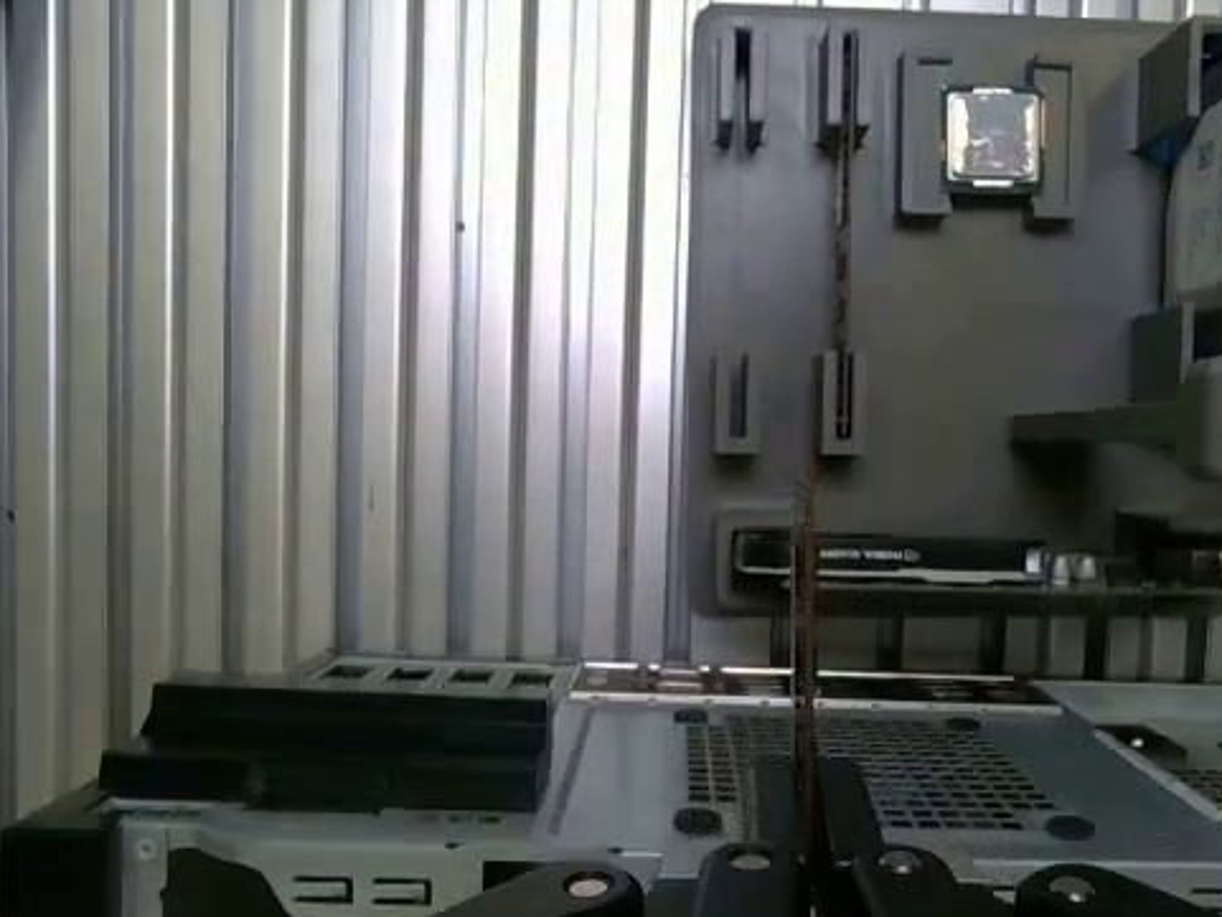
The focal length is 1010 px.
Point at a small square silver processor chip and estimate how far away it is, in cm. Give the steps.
Pixel: (992, 123)
Edge pixels: (992, 87), (992, 191)
Size in the image = 191 - 87 = 104 px
Physical size ≈ 3.5 cm
Depth = focal length * physical size / size in the image = 1010 * 3.5 / 104 = 34.0 cm
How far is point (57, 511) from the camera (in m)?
0.350
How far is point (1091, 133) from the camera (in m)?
0.356
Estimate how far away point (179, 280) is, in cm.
34.9
